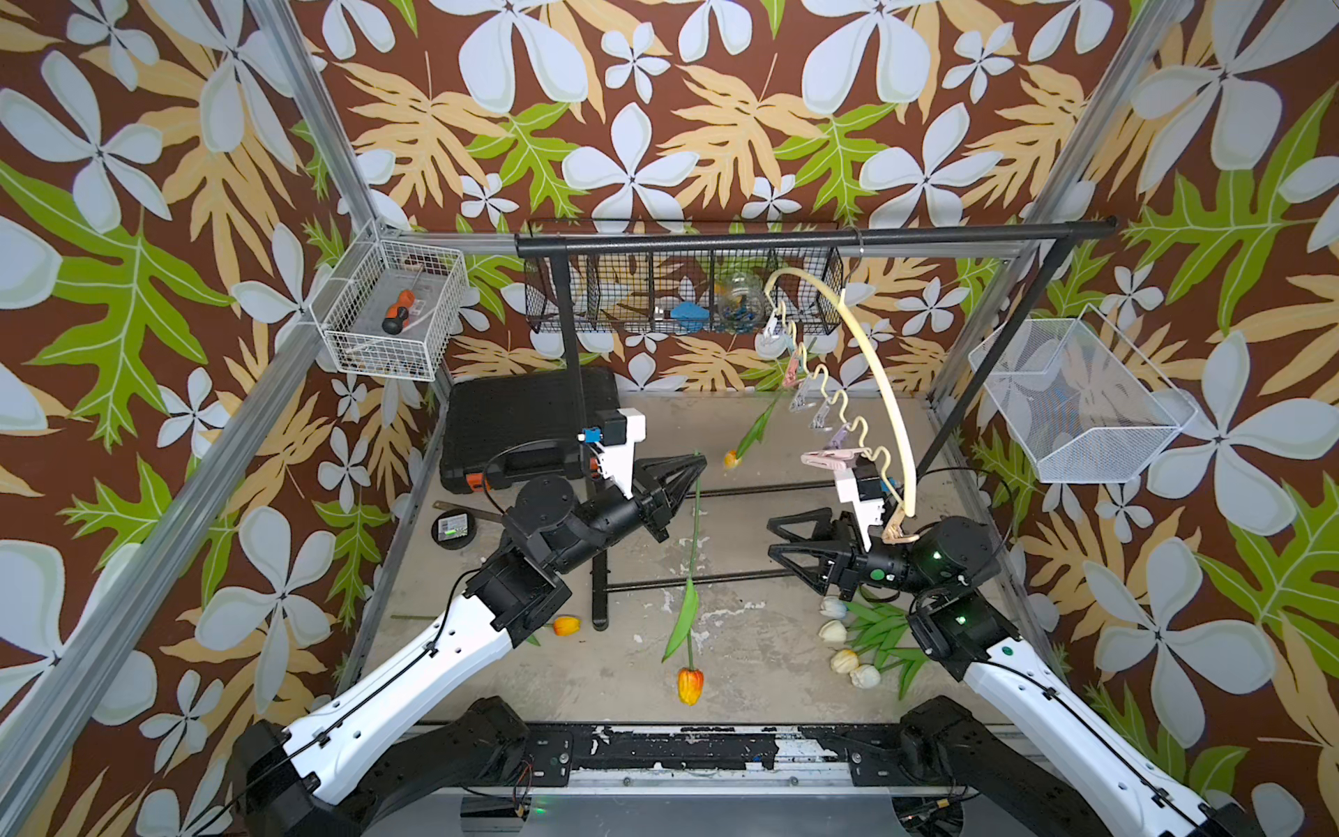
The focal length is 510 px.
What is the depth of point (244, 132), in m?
0.66
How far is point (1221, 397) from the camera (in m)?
0.61
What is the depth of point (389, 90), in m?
0.78
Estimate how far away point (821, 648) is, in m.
0.86
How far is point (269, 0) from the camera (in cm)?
67.6
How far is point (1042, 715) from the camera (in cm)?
47.7
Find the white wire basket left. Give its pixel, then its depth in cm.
(390, 309), 81.5 cm
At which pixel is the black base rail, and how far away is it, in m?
(461, 756), 0.585 m
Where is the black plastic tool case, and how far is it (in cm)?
(480, 447), 102.7 cm
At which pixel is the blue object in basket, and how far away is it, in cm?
(688, 314), 96.5 cm
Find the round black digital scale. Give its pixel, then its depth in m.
(459, 529), 0.976 m
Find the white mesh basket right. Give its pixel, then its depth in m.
(1083, 404), 0.826 m
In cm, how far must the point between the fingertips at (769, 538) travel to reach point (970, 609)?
22.9
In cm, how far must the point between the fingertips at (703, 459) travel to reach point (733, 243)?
23.8
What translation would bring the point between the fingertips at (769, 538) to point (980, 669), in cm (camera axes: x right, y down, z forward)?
19.4, 11.5, -9.9
